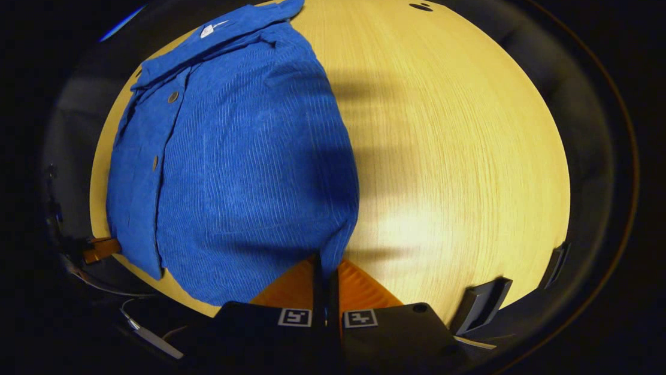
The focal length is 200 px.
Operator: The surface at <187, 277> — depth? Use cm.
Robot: Roughly 13.0 centimetres.
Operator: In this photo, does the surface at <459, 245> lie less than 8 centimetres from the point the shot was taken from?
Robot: No.
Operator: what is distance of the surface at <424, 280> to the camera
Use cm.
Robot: Roughly 12.7 centimetres.
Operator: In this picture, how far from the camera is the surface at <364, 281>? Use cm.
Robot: Roughly 10.4 centimetres.
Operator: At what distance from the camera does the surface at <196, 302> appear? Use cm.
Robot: Roughly 13.7 centimetres.
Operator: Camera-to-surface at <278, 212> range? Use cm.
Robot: Roughly 13.1 centimetres.
